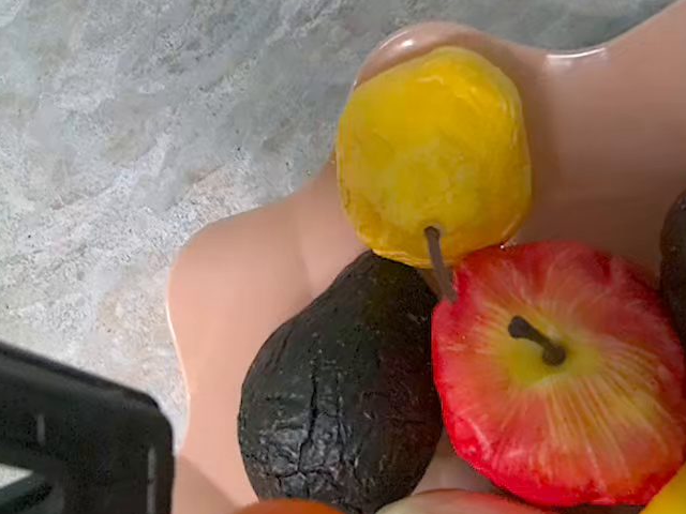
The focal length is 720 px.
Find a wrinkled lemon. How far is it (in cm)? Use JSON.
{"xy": [430, 144], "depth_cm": 18.1}
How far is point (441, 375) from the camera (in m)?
0.18
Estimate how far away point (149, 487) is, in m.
0.09
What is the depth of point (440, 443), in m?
0.21
